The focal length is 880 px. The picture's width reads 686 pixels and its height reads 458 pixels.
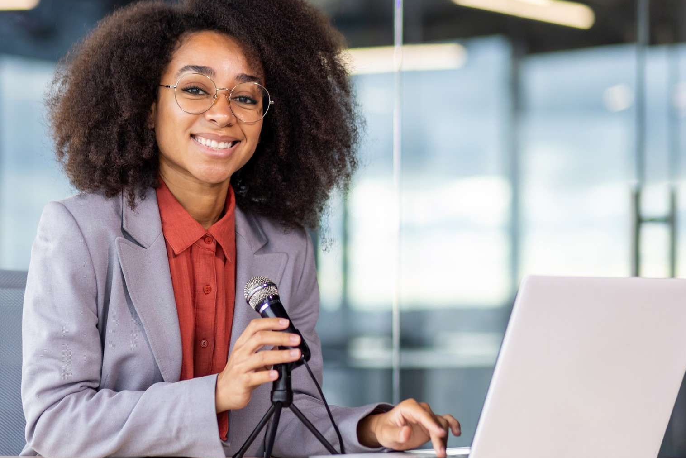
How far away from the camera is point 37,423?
55.7 inches

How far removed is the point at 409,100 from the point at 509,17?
623mm

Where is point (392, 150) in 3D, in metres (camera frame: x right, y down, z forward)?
(0.23, -0.37, 4.18)

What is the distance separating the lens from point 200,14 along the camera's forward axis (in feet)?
6.54

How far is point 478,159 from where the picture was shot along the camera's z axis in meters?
4.20

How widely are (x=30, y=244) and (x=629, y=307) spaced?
10.4 ft

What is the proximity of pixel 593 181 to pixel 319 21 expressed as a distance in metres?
2.35

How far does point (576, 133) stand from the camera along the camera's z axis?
4.16 metres

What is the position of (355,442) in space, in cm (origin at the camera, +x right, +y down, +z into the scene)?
(2, 38, 156)

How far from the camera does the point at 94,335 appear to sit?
1539 millimetres

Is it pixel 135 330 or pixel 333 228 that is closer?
pixel 135 330

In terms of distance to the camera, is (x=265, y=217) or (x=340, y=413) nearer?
(x=340, y=413)

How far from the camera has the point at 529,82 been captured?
4.18 m

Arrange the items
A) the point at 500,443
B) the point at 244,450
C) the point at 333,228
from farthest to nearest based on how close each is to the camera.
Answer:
the point at 333,228 → the point at 244,450 → the point at 500,443

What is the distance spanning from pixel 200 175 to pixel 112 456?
0.66m

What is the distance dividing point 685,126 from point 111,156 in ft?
9.99

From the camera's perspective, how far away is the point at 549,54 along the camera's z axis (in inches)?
165

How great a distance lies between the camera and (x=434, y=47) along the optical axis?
165 inches

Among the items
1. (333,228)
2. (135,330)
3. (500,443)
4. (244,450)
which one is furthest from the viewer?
(333,228)

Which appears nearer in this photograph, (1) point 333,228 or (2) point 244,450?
(2) point 244,450

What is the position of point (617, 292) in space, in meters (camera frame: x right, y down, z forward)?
(0.34, 0.08, 1.12)

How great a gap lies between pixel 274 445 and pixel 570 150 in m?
2.84

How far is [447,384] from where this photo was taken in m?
4.24
